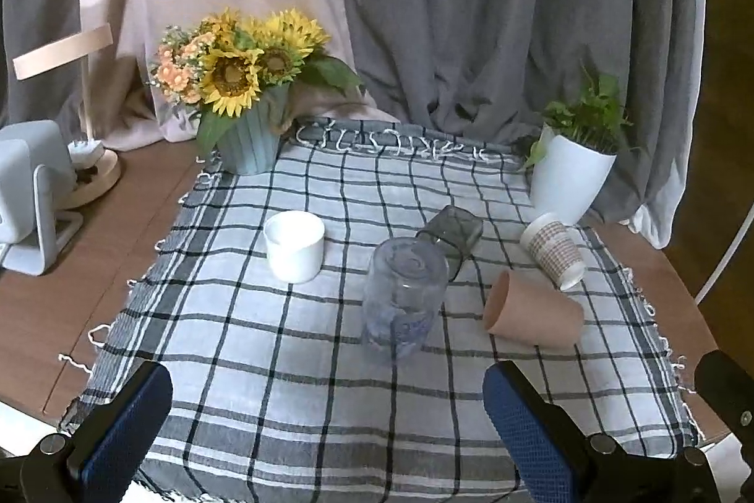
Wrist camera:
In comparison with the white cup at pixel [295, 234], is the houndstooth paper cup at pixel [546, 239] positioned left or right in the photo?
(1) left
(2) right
2
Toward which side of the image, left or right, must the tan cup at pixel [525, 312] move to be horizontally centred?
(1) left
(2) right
1
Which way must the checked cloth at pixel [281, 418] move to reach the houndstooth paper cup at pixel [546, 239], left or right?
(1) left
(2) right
2
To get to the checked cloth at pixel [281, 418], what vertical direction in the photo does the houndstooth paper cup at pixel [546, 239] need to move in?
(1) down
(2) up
1
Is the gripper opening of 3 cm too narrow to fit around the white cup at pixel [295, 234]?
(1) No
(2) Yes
2
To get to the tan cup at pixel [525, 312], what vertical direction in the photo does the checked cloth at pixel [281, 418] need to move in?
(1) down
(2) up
2
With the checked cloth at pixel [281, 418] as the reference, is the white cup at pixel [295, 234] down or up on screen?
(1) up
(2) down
1
